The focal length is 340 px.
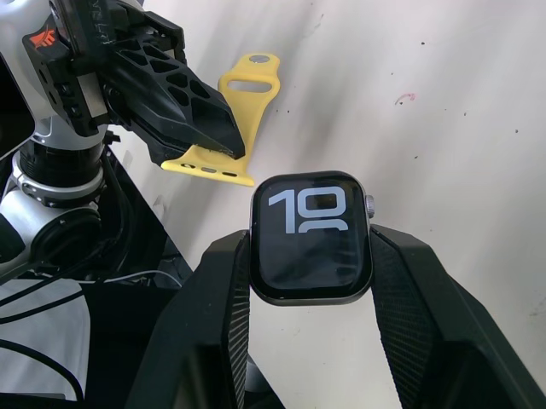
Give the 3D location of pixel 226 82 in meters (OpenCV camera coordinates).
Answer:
(-0.024, -0.063, 0.171)

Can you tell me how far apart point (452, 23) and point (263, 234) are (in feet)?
0.524

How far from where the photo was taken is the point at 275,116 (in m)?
0.269

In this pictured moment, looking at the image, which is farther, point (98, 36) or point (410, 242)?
point (98, 36)

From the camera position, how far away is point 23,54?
15.6 cm

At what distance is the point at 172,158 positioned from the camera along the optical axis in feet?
0.505

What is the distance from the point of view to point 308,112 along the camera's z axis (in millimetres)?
243

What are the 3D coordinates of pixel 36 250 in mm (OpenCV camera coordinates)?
(-199, 37, 281)

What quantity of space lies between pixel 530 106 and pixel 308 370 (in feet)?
0.593

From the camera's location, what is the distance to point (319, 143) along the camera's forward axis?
23.0cm

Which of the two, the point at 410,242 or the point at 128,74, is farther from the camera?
the point at 128,74

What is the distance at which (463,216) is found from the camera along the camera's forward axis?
155mm

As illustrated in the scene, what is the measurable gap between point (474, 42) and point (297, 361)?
0.205 m

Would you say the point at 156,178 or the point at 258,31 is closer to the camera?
the point at 258,31

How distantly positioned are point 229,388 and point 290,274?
37 mm

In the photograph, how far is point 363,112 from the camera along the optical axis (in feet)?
0.680

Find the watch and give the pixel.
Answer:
[312, 238]

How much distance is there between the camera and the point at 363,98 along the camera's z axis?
208 millimetres
